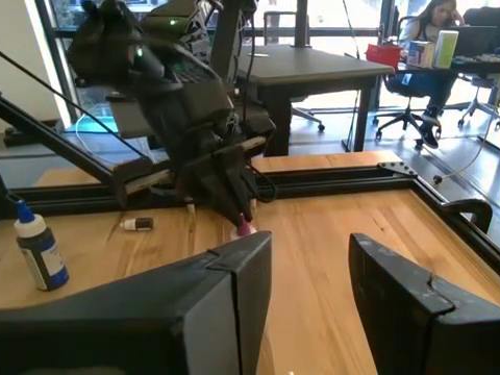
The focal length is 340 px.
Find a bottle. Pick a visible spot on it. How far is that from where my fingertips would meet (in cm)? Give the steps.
Where the fingertips would meet: pixel (316, 245), depth ≈ 10.9 cm
Bottle: pixel (36, 240), depth ≈ 38.7 cm
Ahead = object depth - fingertip depth = 38.7 - 10.9 = 27.8 cm
Right of the fingertips ≈ -29.5 cm
Down from the fingertips ≈ 4.2 cm
Total distance = √(ahead² + right² + down²) = √(27.8² + (-29.5)² + 4.2²) = 40.8 cm
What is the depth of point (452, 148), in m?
3.172
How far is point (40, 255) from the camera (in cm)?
39.4
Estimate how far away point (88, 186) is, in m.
0.597
